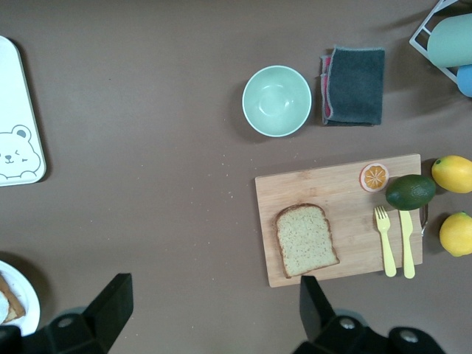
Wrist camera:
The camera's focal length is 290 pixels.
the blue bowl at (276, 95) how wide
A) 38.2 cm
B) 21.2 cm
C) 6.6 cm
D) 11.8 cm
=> D
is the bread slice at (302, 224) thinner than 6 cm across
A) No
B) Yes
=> A
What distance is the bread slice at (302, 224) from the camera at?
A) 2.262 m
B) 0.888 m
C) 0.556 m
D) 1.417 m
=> C
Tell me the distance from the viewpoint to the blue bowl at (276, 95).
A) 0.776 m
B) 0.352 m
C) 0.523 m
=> C
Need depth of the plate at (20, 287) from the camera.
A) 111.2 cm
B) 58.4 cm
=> B
